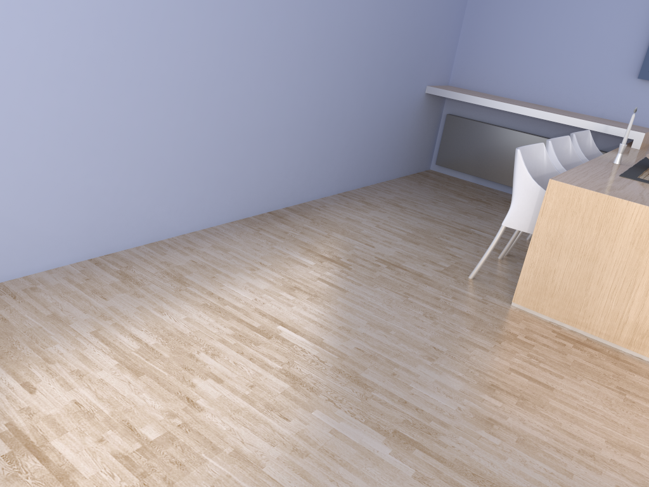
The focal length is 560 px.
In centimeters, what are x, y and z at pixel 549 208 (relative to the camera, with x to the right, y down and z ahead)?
(113, -18, 283)

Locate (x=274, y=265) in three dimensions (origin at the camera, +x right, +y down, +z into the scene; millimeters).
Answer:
(-274, 120, 3095)

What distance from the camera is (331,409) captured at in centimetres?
204

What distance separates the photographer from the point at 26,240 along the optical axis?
8.33 ft

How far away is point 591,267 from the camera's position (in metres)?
2.77

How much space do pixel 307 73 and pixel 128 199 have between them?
1.49m

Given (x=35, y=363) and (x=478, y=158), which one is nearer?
(x=35, y=363)

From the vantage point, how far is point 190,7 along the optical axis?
2.81m

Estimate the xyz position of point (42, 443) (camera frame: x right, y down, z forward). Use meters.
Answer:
(-0.85, 0.60, 1.70)

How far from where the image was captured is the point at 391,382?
2247 millimetres

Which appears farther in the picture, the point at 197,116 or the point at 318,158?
the point at 318,158

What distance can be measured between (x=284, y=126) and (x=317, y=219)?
664 mm

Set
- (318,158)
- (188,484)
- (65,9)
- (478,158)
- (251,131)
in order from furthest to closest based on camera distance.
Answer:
1. (478,158)
2. (318,158)
3. (251,131)
4. (65,9)
5. (188,484)

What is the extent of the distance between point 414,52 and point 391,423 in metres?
3.53

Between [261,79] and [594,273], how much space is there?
7.02ft

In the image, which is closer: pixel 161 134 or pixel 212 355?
pixel 212 355

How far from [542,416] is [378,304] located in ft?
3.12

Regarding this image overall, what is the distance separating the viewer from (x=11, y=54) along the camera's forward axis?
223 cm

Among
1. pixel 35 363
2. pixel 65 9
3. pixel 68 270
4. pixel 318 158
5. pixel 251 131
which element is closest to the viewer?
pixel 35 363

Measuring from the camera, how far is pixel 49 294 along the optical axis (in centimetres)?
248

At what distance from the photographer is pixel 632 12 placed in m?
4.40

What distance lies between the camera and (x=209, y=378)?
2099mm

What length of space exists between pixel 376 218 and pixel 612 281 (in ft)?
5.69
